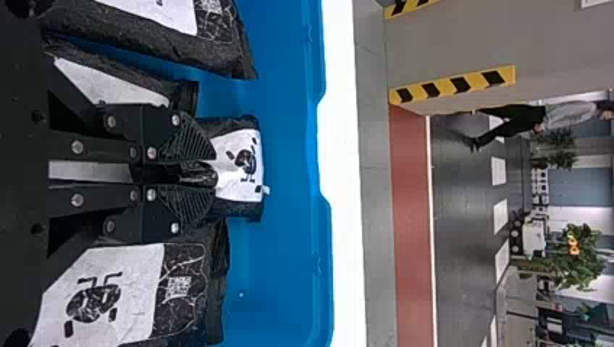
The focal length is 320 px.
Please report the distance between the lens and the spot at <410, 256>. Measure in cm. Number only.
241.9
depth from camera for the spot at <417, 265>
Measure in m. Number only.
2.517
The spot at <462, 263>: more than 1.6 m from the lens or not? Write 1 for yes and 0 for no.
1
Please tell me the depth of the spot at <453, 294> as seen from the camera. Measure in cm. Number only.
327.5
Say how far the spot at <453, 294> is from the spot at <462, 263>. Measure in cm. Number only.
45.8
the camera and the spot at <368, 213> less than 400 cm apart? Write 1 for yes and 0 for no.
1
